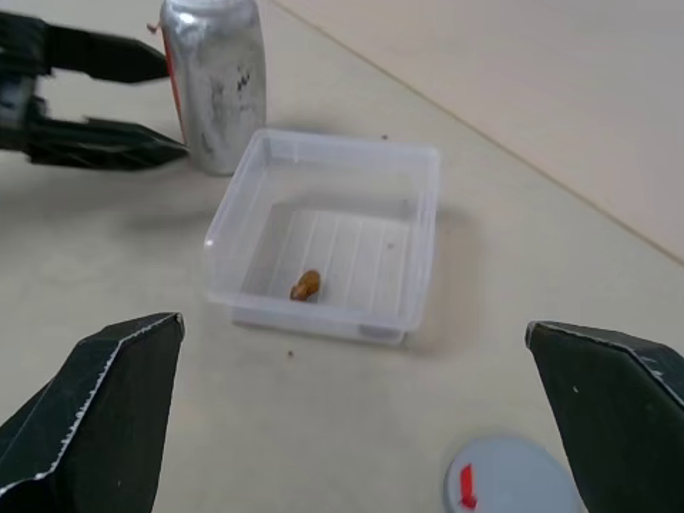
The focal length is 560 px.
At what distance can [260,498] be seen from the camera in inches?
8.27

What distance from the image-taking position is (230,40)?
30.3cm

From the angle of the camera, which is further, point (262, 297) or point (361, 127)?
point (361, 127)

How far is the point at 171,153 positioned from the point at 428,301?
6.20 inches

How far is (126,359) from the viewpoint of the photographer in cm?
7.4

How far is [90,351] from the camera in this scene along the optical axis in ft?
0.240

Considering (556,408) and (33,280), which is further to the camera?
(33,280)

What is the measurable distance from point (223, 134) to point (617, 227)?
0.756ft

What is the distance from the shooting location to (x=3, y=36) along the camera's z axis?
0.275 meters

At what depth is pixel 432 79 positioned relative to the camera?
424mm

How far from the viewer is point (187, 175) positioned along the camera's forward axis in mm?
345

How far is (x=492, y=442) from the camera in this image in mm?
229

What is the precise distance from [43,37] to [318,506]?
0.270 m

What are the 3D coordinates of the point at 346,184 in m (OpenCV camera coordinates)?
(0.003, -0.043, 0.337)

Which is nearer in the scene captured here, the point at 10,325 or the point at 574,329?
the point at 574,329

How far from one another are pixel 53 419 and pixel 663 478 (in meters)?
0.073

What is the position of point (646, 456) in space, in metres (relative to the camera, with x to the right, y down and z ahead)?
(0.039, 0.026, 0.072)

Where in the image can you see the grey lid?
(513, 496)
